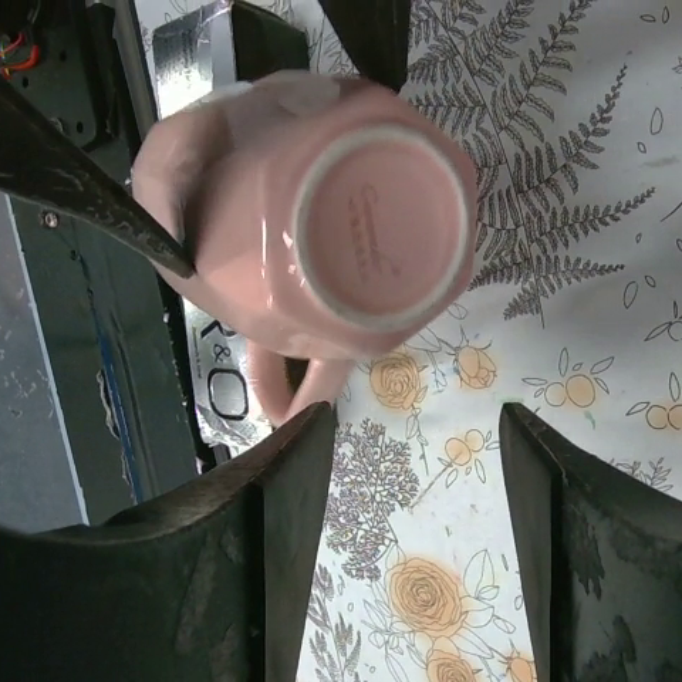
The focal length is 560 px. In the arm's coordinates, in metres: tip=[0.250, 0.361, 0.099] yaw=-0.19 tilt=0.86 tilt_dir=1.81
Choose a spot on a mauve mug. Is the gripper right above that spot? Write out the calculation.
Mauve mug: pixel (320, 202)
Spot straight below the gripper: (509, 371)
Error right in the image ≈ -0.006 m
Error up in the image ≈ 0.054 m
Image right, in the arm's axes = (cos(yaw), sin(yaw)) = (cos(-0.19), sin(-0.19)) = (0.982, -0.189)
Image up, in the arm's axes = (-sin(yaw), cos(yaw)) = (0.189, 0.982)
Move = error right * image right + error up * image up = -0.006 * (0.982, -0.189) + 0.054 * (0.189, 0.982) = (0.004, 0.054) m
Goal = tip + move = (0.250, 0.361) + (0.004, 0.054) = (0.254, 0.415) m
Length of the move = sqrt(0.004^2 + 0.054^2) = 0.054 m
Lined up (within 0.02 m)? 0.054 >= 0.02, so no
